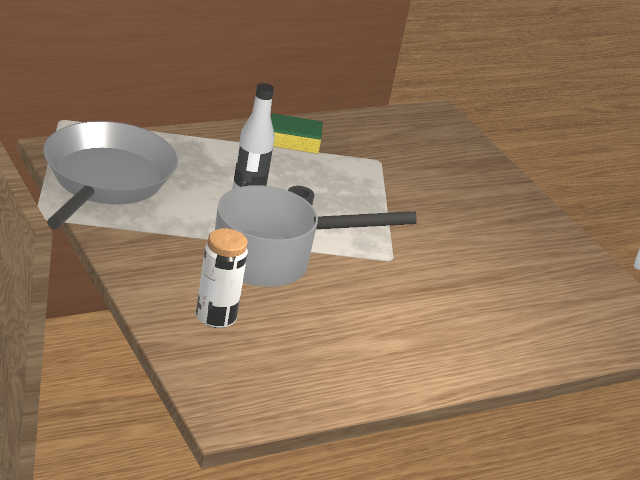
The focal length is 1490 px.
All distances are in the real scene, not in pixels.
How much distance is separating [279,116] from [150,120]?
373 mm

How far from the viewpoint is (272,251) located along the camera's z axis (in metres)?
2.442

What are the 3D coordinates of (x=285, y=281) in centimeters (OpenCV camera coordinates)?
(-5.8, 6.9, 249.1)

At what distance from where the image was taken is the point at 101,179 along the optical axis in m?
2.673

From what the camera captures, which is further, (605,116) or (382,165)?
(605,116)

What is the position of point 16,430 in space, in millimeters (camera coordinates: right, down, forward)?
(-396, 248, 1944)

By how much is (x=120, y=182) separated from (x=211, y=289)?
0.438 metres

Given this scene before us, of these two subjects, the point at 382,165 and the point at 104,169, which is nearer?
the point at 104,169

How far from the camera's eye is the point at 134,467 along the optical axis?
9.756 feet

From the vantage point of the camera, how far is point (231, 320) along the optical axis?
93.10 inches

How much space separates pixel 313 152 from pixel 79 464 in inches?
30.44

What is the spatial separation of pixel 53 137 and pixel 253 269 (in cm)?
49.7

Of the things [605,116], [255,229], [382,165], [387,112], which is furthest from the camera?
[605,116]

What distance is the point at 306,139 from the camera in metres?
2.869

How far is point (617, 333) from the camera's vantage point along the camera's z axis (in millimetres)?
2539

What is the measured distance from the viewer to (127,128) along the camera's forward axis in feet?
9.088

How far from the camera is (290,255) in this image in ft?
8.074
